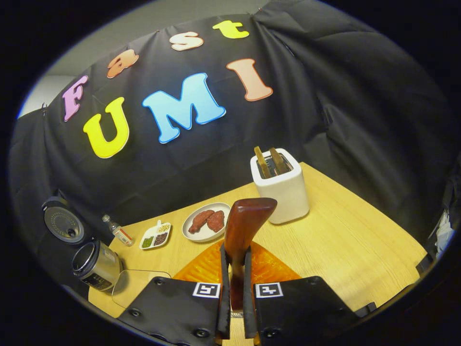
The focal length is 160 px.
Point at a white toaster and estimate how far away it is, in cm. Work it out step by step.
Location: (282, 188)
Opposite edges: (257, 190), (303, 174)
Size in the image = sqrt((303 - 257)**2 + (190 - 174)**2) = 49 px
Actual size ~ 11.5 cm
Distance from the camera = focal length * actual size / size in the image = 160 * 11.5 / 49 = 37.6 cm
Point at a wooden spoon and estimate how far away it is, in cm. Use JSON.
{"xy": [243, 230], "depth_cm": 9.8}
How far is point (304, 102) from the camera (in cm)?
69.7
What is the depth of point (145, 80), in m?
0.586
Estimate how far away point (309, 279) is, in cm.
6.2
